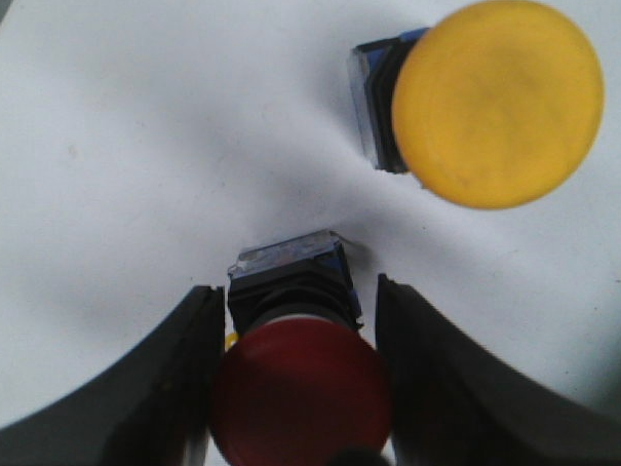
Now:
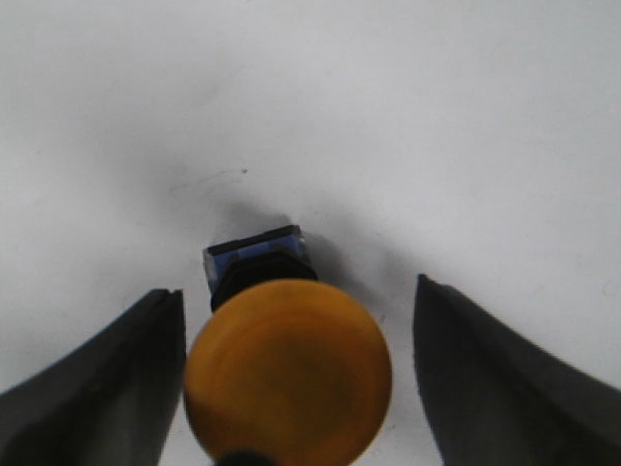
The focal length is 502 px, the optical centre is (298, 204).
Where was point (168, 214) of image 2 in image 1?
[308, 25]
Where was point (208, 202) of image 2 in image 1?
[348, 14]
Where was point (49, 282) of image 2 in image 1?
[194, 90]
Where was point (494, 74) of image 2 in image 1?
out of view
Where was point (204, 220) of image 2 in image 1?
[343, 33]
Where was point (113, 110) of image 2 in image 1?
out of view
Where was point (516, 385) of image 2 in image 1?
on the gripper
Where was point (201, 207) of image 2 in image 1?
[341, 19]
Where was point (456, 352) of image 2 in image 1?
on the gripper
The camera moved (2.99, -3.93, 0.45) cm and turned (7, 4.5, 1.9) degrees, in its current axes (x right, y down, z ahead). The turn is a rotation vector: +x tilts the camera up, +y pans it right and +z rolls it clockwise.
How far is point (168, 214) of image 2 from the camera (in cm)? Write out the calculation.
In image 1: (308, 25)
Lens distortion: small
With the camera's turn undone = (308, 25) rotated by (-7, -4.5, -1.9) degrees = (264, 92)
Shift in y = 92 − 214 = -122 px
Pixels from centre = 92 − 204 = -112 px
Depth = (focal length × move down − pixels from centre × move ahead) / shift = (502 × (-3.93) − (-112) × 0.45) / (-122) = (-1972.86 − (-50.4)) / (-122) = -1922.46 / (-122) = 15.8 cm
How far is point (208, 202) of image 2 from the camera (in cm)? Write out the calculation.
In image 1: (348, 14)
Lens distortion: small
With the camera's turn undone = (348, 14) rotated by (-7, -4.5, -1.9) degrees = (302, 81)
Shift in y = 81 − 202 = -121 px
Pixels from centre = 81 − 204 = -123 px
Depth = (focal length × move down − pixels from centre × move ahead) / shift = (502 × (-3.93) − (-123) × 0.45) / (-121) = (-1972.86 − (-55.35)) / (-121) = -1917.51 / (-121) = 15.8 cm
